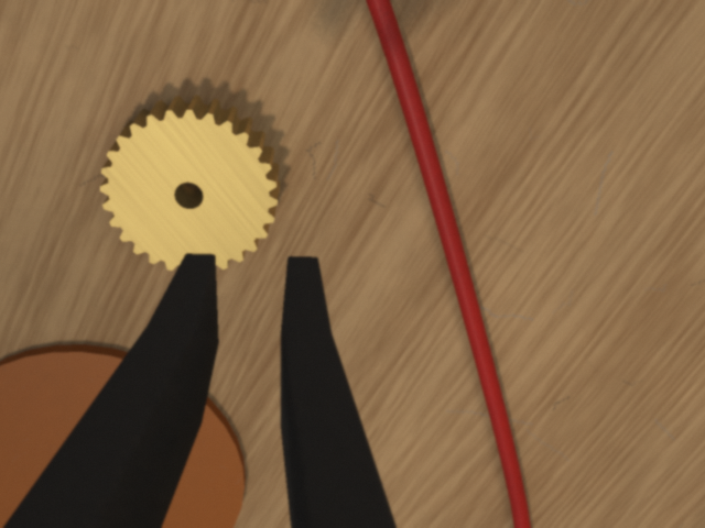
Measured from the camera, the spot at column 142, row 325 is 9.2 in away.
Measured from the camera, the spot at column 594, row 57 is 7.9 in away.
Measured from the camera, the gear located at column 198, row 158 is 7.8 in away.
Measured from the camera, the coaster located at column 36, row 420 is 9.6 in away.
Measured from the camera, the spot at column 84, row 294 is 9.0 in away.
